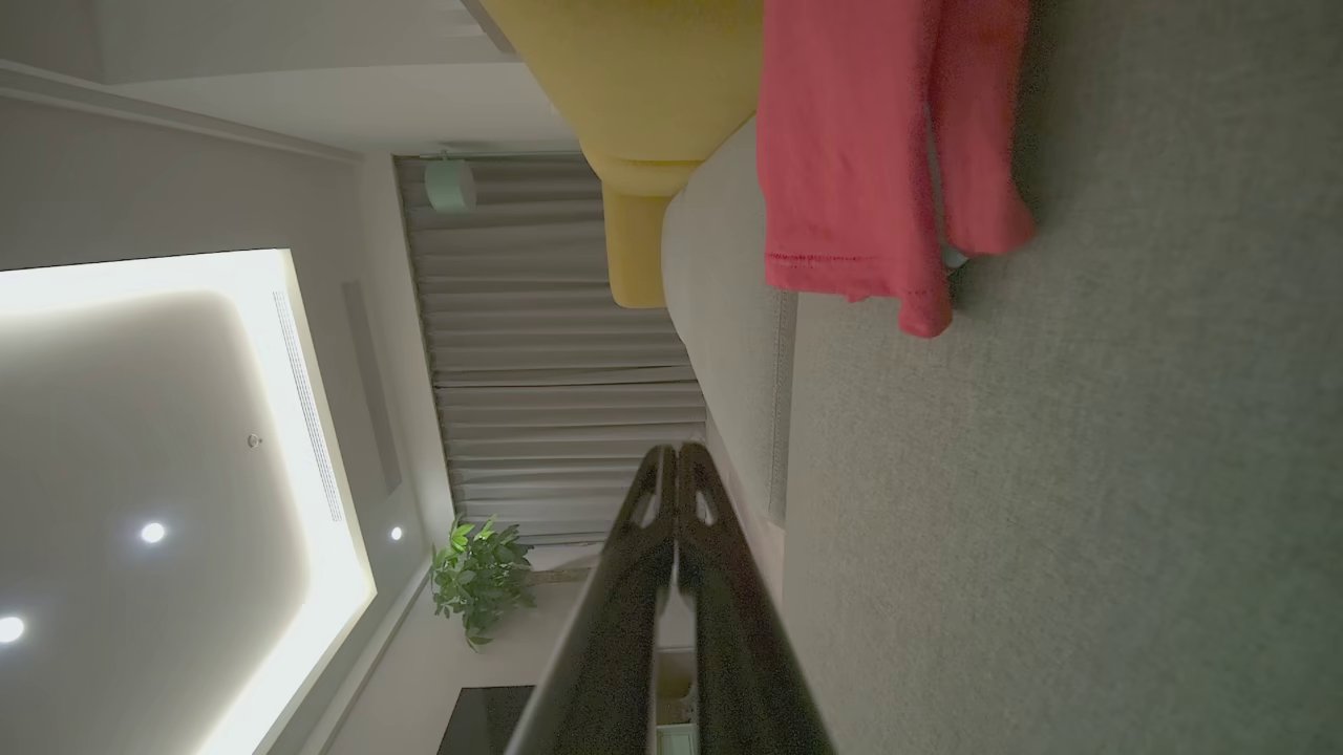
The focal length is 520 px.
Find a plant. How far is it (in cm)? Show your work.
Location: (483, 564)
Edge pixels: (434, 586), (524, 581)
Size in pixels = sqrt((524 - 434)^2 + (586 - 581)^2) = 90 px
Actual size: about 59.7 cm
Distance = focal length * actual size / size in pixels = 520 * 59.7 / 90 = 344.9 cm
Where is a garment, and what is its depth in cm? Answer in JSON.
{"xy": [874, 61], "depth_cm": 15.2}
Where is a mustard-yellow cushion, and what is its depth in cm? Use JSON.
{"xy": [645, 64], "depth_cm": 57.9}
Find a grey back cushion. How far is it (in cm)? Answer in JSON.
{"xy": [734, 316], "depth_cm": 70.0}
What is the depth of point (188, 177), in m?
2.161
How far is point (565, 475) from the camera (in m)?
4.164
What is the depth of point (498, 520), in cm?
418.1
